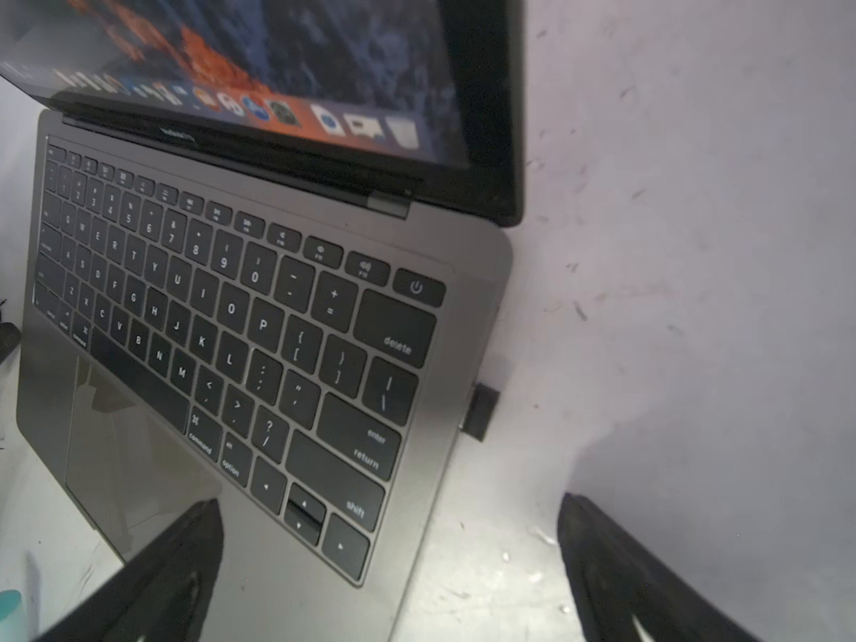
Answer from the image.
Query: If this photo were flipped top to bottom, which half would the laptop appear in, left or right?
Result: Left
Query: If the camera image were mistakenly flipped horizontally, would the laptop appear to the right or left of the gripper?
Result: Right
